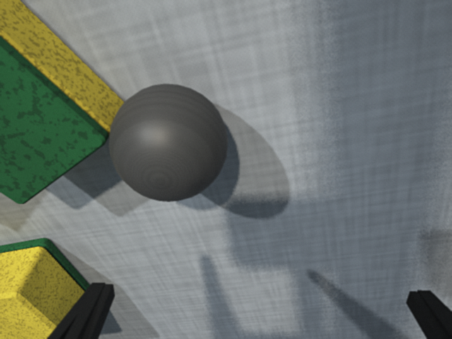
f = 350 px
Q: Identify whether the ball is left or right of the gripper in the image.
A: left
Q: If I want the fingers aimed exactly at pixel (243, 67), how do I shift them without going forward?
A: left by 0.3 cm, up by 4.7 cm
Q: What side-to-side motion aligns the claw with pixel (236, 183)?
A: left by 0.5 cm
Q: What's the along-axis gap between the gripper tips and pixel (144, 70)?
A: 7.9 cm
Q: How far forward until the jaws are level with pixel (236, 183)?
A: 9.2 cm
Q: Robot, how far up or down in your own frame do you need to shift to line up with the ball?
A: up by 2.8 cm
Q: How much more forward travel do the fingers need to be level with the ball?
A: 3.9 cm
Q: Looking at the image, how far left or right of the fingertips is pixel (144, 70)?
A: left by 4.5 cm
